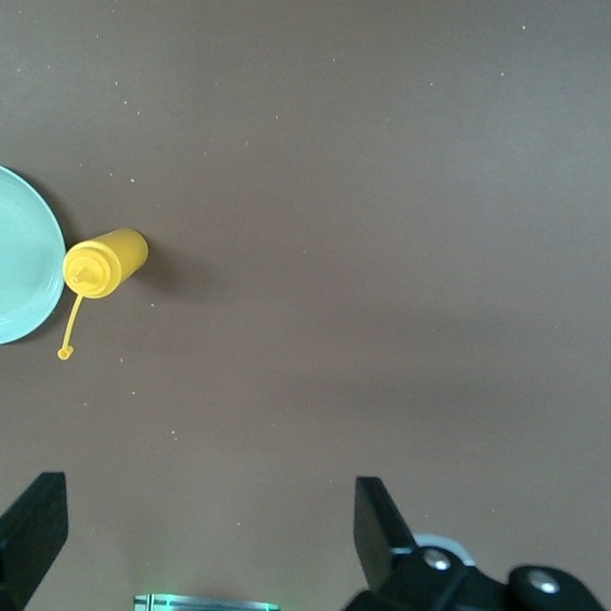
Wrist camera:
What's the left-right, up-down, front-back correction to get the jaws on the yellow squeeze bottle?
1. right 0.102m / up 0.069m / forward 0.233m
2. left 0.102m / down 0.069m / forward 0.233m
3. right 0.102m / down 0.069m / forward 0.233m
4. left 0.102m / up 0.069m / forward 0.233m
4
